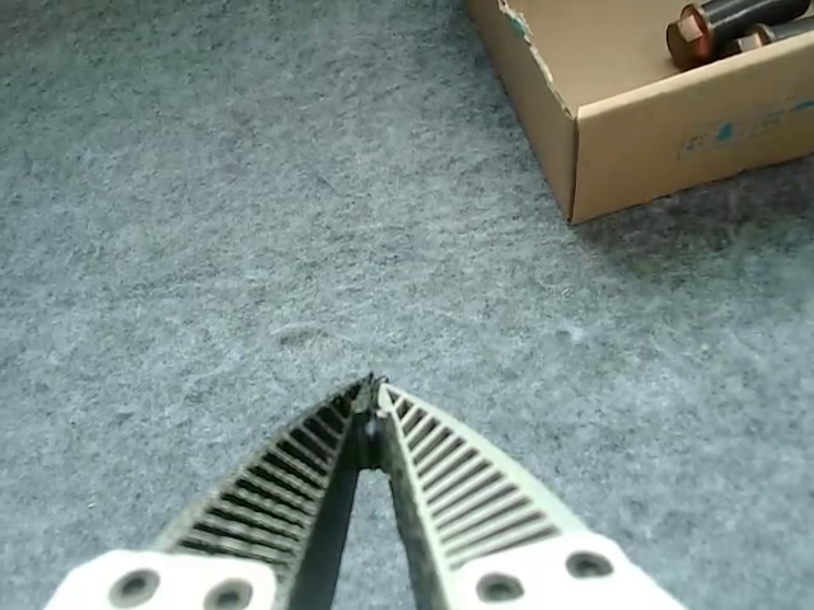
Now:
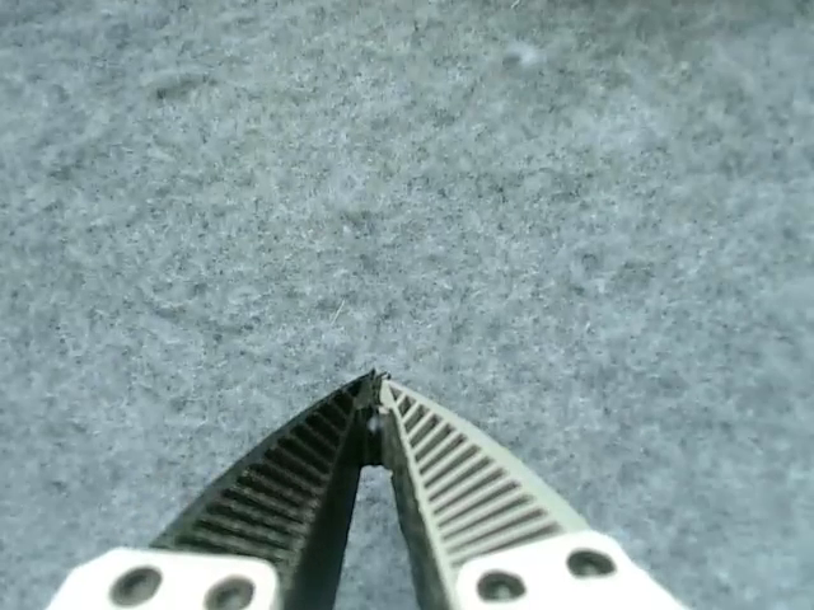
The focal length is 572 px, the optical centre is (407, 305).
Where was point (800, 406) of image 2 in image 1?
out of view
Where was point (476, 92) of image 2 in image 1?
[534, 355]
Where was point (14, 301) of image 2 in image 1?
[135, 503]
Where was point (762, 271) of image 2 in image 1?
[792, 527]
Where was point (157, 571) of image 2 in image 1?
on the gripper
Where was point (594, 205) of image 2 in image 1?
[637, 456]
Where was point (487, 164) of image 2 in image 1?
[544, 414]
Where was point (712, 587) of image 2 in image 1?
out of view
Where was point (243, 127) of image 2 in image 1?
[345, 371]
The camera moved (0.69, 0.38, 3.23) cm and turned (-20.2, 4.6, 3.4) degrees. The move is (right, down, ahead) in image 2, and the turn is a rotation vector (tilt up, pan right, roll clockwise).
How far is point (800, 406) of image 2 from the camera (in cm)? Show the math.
In image 1: out of view, so can't triangulate
Depth by eye: about 12.3 cm
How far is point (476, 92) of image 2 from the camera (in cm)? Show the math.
In image 1: (534, 355)
Lens distortion: small
Corrected for the turn = (534, 355) rotated by (20.2, -4.6, -3.4) degrees = (486, 144)
Disparity in y = 144 - 92 = 52 px
Pixels from centre = 144 - 305 = -161 px
Depth = (focal length * move down - pixels from centre * move ahead) / disparity = (572 * 0.38 - (-161) * 3.23) / 52 = (217.36 - (-520.03)) / 52 = 737.39 / 52 = 14.2 cm
